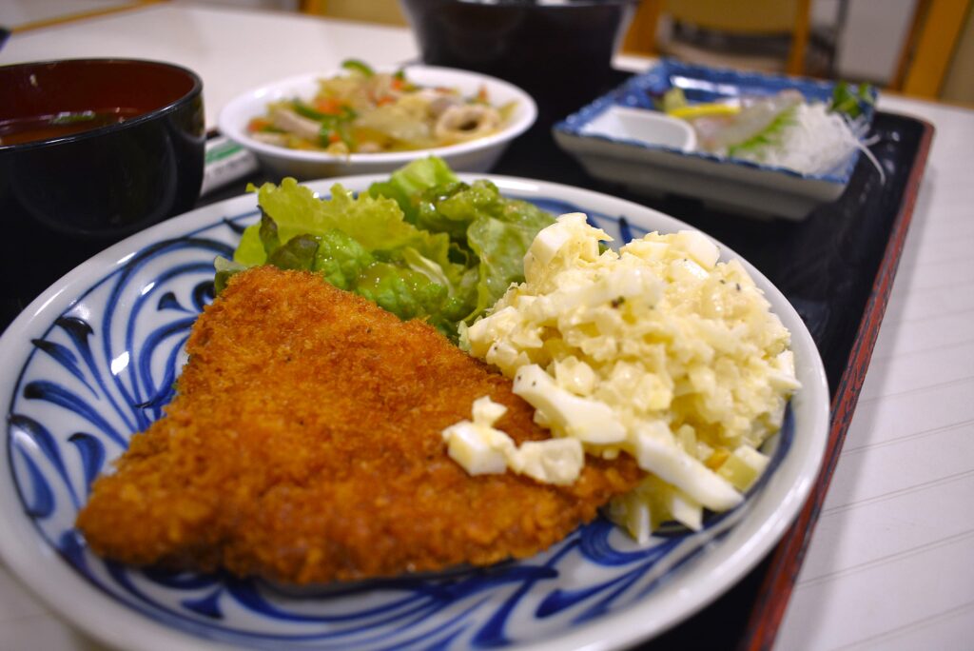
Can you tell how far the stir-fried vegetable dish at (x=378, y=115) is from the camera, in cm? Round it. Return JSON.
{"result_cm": 41}
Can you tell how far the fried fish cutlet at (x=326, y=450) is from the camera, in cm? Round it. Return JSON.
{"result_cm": 22}
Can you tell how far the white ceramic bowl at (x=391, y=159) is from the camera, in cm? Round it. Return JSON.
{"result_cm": 35}
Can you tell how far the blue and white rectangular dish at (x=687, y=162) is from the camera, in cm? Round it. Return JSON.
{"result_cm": 36}
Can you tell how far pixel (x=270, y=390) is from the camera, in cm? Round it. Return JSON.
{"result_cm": 24}
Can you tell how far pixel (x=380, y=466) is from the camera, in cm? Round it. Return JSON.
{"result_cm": 22}
